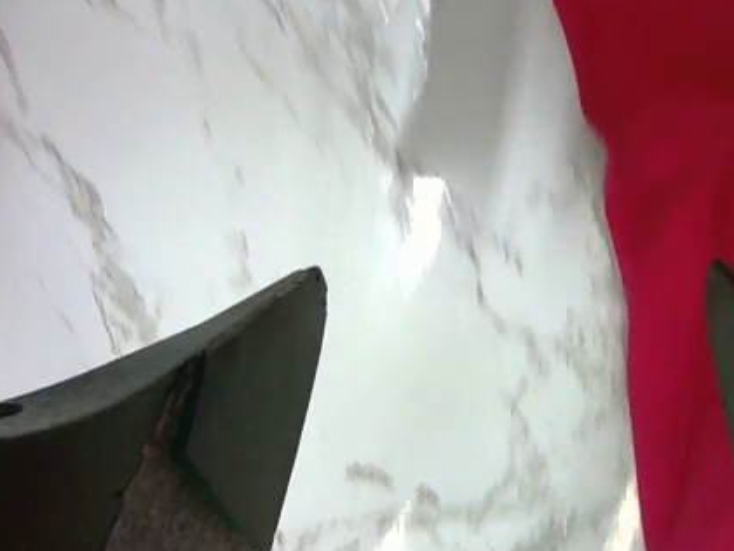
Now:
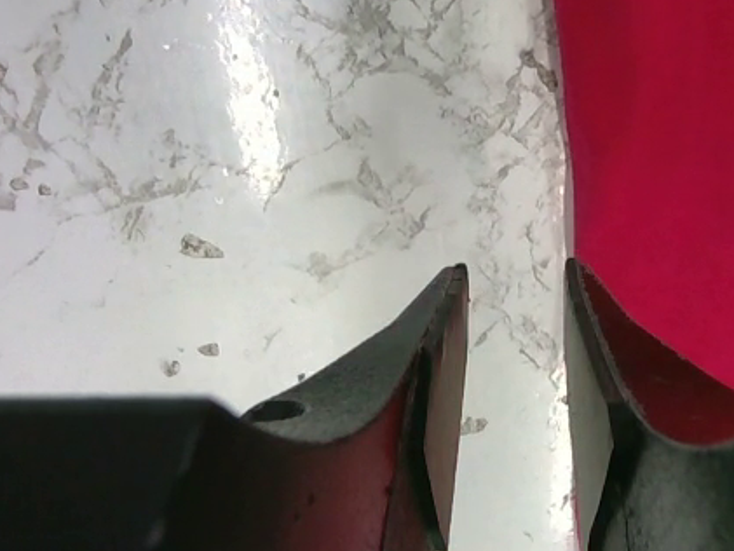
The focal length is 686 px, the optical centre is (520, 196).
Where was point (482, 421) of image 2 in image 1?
out of view
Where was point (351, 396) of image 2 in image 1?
on the gripper
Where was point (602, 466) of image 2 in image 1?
on the gripper
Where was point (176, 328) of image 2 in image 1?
out of view
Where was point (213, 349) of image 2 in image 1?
out of view
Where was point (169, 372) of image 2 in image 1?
out of view
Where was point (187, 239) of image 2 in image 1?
out of view
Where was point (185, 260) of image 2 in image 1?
out of view
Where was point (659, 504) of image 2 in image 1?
on the gripper
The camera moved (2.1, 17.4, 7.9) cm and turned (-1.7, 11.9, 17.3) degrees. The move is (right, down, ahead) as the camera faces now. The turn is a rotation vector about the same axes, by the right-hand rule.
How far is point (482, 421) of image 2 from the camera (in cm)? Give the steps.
Same point in image 1: out of view, so can't triangulate
Depth ≈ 22.8 cm
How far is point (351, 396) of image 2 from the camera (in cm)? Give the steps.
Same point in image 1: it moves with the camera, so can't triangulate
Depth ≈ 7.8 cm
